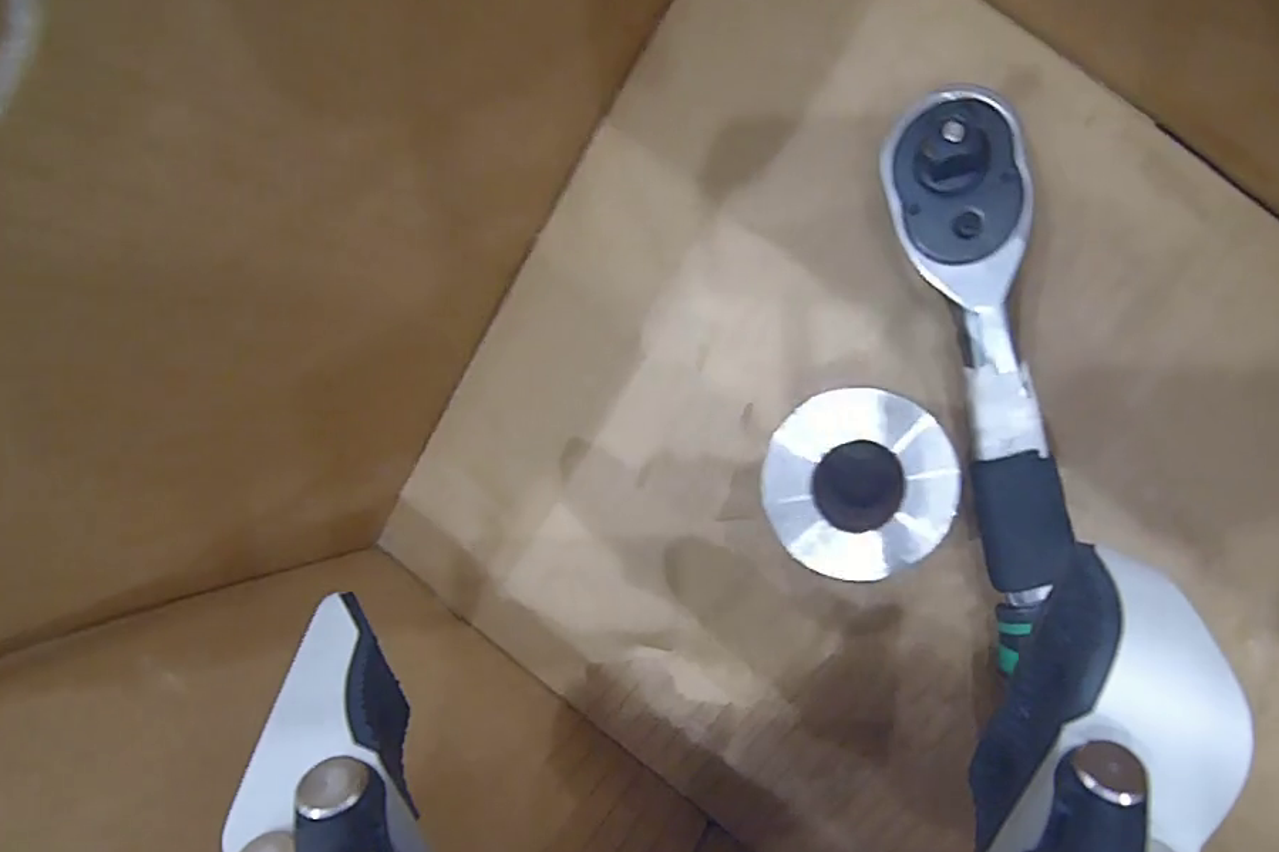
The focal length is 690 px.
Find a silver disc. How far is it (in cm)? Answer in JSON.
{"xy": [924, 437], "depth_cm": 14.8}
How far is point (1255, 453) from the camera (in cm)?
16.0
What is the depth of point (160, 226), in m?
0.105
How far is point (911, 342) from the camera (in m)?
0.173
